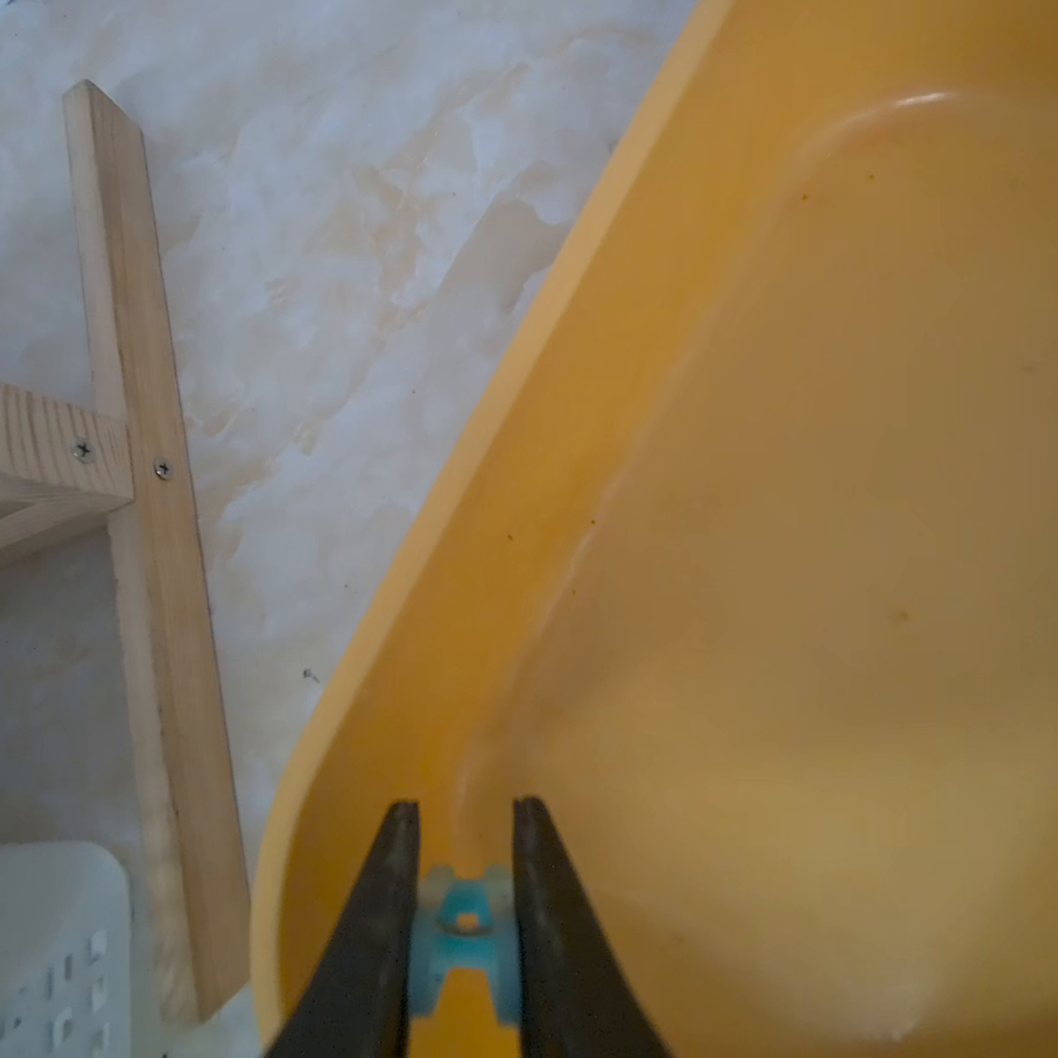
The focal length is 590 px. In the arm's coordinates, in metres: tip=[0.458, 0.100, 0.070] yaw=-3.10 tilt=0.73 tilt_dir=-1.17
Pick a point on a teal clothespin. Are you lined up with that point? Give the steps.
Teal clothespin: at (467, 943)
Going straight down, the gripper lands at: (468, 845)
Error right in the image: about 0.006 m
Error up in the image: about -0.005 m
Image right, in the arm's axes = (cos(yaw), sin(yaw)) = (cos(-3.10), sin(-3.10)) = (-0.999, -0.042)
Image up, in the arm's axes = (-sin(yaw), cos(yaw)) = (0.042, -0.999)
Move = error right * image right + error up * image up = 0.006 * (-0.999, -0.042) + (-0.005) * (0.042, -0.999) = (-0.006, 0.005) m
Target = tip + move = (0.458, 0.100) + (-0.006, 0.005) = (0.452, 0.105) m
Length of the move = sqrt((-0.006)^2 + 0.005^2) = 0.008 m
Lined up (within 0.02 m)? 0.008 < 0.02, so yes
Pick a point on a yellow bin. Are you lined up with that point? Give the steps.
Yellow bin: at (920, 549)
Going straight down, the gripper lands at: (468, 845)
Error right in the image: about 0.085 m
Error up in the image: about 0.049 m
Image right, in the arm's axes = (cos(yaw), sin(yaw)) = (cos(-3.10), sin(-3.10)) = (-0.999, -0.042)
Image up, in the arm's axes = (-sin(yaw), cos(yaw)) = (0.042, -0.999)
Move = error right * image right + error up * image up = 0.085 * (-0.999, -0.042) + 0.049 * (0.042, -0.999) = (-0.083, -0.053) m
Target = tip + move = (0.458, 0.100) + (-0.083, -0.053) = (0.375, 0.047) m
Length of the move = sqrt((-0.083)^2 + (-0.053)^2) = 0.098 m
Lined up (within 0.02 m)? 0.098 >= 0.02, so no
